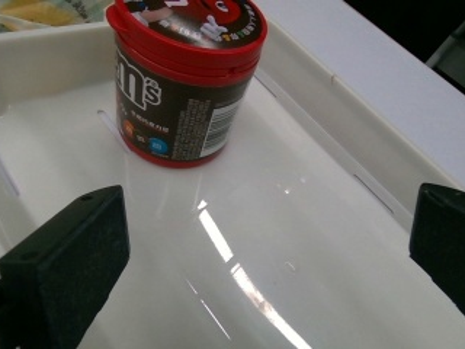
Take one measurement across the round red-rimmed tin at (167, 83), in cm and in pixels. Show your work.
Physical size ~ 5.9 cm
Edge pixels: (116, 83), (247, 83)
Size in pixels = 247 - 116 = 131 px
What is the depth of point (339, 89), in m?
0.211
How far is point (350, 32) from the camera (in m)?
0.359
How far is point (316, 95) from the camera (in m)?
0.226
